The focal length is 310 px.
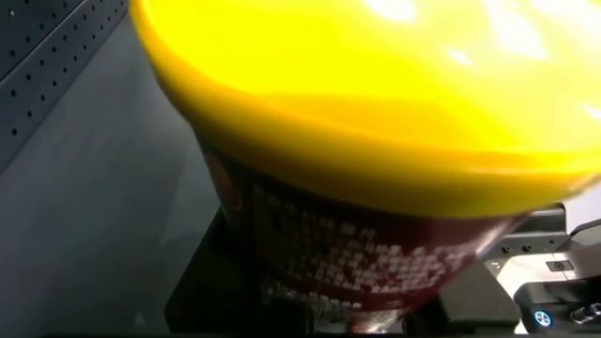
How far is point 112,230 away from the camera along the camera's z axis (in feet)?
0.805

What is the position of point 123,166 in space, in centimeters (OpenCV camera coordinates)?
(-16.6, -0.8, 29.0)

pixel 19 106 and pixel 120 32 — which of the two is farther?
pixel 120 32

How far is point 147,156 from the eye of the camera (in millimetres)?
298

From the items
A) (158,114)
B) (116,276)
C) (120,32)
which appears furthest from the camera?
(120,32)

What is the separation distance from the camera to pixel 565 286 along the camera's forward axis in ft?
1.148

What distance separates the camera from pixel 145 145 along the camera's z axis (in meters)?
0.309

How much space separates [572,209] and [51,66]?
2.185 ft

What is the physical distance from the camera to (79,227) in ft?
0.808

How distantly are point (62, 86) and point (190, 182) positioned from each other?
0.221 meters

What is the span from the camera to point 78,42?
38.3 centimetres

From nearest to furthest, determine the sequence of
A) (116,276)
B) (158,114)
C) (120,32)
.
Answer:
(116,276)
(158,114)
(120,32)

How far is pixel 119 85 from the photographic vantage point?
37.3cm

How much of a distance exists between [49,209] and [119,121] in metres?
0.115

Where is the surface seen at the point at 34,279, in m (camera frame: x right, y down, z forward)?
(-0.189, 0.073, 0.220)

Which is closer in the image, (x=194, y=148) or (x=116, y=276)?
(x=116, y=276)

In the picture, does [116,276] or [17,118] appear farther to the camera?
[17,118]

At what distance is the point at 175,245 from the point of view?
240 mm

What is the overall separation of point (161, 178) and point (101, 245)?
0.072 meters

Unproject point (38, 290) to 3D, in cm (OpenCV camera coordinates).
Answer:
(-18.2, 8.0, 21.5)

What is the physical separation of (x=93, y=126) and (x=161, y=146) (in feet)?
0.285

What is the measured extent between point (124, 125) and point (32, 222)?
0.408 ft

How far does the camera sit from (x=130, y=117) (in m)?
0.336
